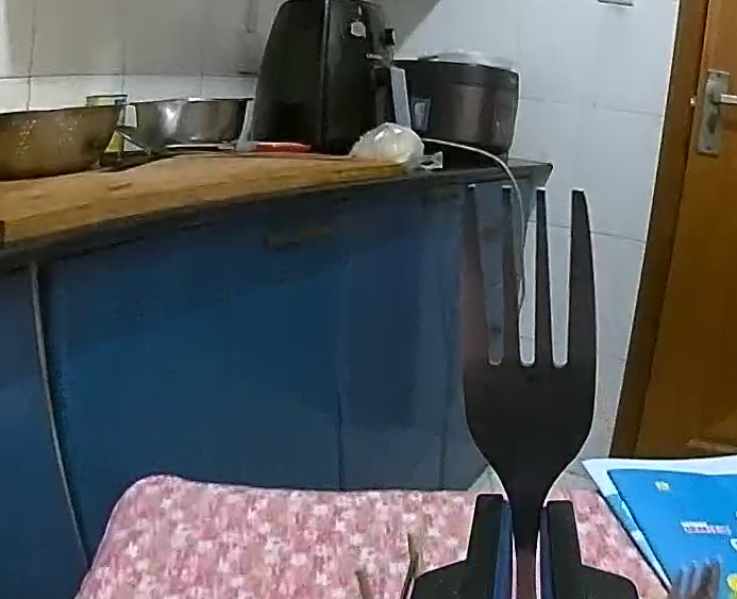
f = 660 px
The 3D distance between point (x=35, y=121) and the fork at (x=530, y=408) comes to 0.695 m.
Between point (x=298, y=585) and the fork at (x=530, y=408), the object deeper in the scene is point (x=298, y=585).
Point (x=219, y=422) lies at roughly 0.733 m from the camera.
